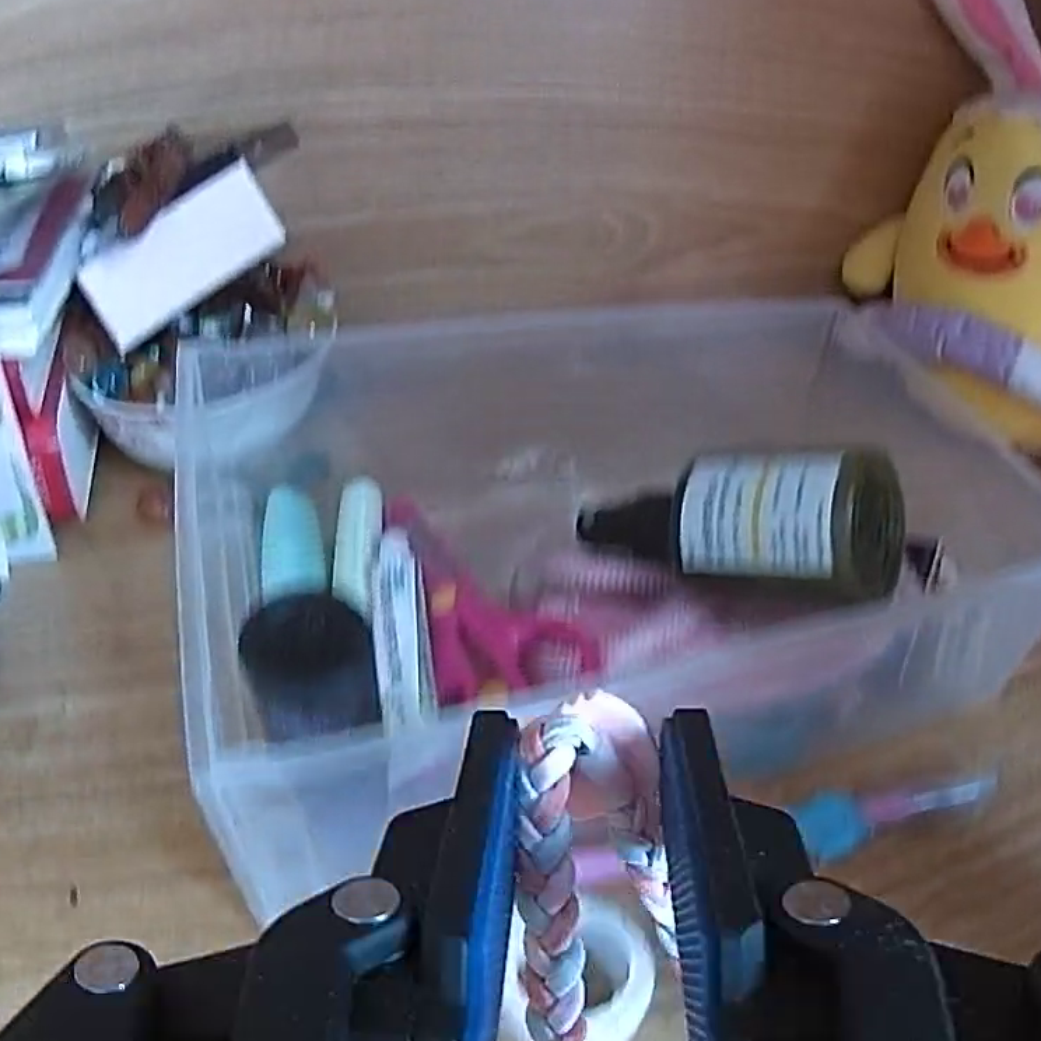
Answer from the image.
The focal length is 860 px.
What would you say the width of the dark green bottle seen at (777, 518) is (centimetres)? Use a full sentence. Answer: The width of the dark green bottle seen at (777, 518) is 3.2 cm.
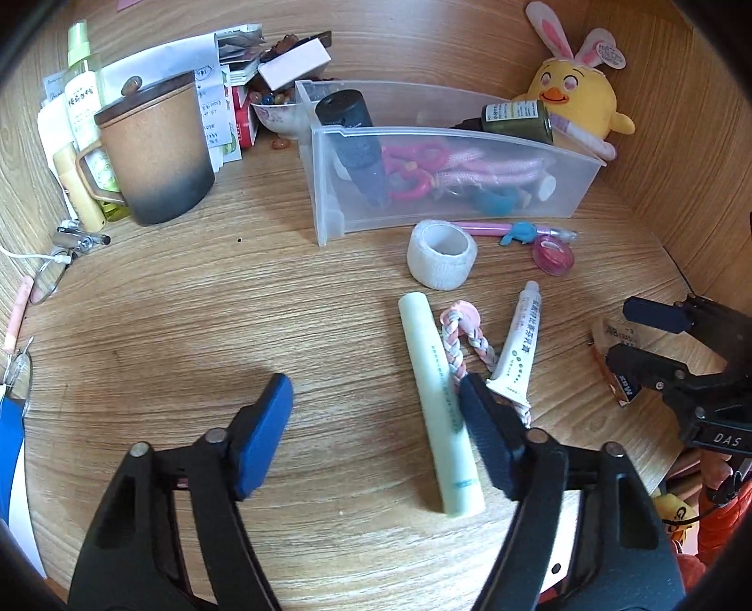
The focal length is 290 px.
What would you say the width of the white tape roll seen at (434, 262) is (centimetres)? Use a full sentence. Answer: The width of the white tape roll seen at (434, 262) is 3.7 cm.
